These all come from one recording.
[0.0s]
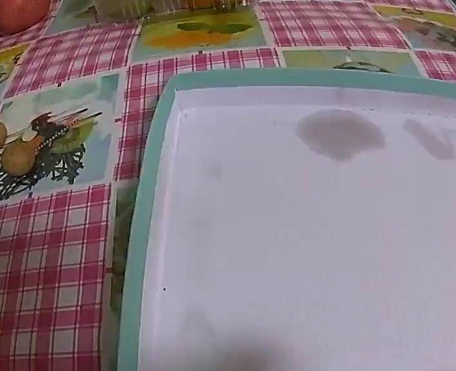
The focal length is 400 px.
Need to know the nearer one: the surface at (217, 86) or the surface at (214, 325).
The surface at (214, 325)
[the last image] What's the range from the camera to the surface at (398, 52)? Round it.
About 32 centimeters
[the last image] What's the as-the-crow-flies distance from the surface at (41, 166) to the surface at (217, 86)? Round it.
About 14 centimeters
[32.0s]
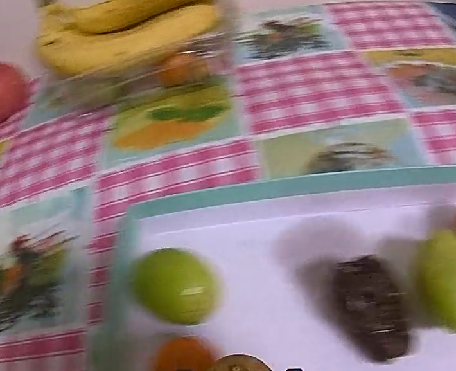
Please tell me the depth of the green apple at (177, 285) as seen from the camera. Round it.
About 19 centimeters
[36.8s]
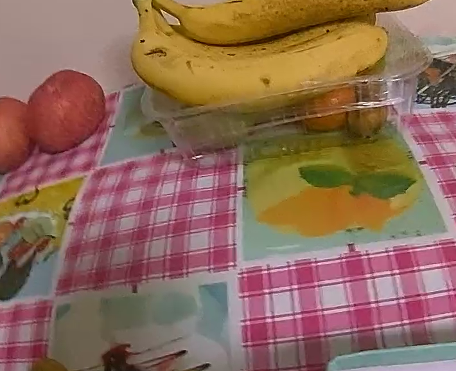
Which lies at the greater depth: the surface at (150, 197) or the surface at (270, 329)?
The surface at (150, 197)
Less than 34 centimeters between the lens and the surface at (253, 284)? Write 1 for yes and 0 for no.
1
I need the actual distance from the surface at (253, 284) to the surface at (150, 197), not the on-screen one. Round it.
About 11 centimeters
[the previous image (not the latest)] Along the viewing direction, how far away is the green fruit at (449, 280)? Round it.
About 16 centimeters
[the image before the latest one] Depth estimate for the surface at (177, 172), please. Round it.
About 29 centimeters
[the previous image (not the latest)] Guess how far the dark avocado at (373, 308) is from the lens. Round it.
About 17 centimeters
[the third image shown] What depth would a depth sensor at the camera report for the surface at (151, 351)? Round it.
About 19 centimeters
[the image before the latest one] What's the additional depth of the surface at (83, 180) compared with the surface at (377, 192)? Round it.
About 7 centimeters
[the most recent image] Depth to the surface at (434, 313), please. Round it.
About 16 centimeters
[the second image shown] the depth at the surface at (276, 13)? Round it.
About 45 centimeters
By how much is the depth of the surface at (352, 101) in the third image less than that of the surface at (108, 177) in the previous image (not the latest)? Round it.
7 centimeters
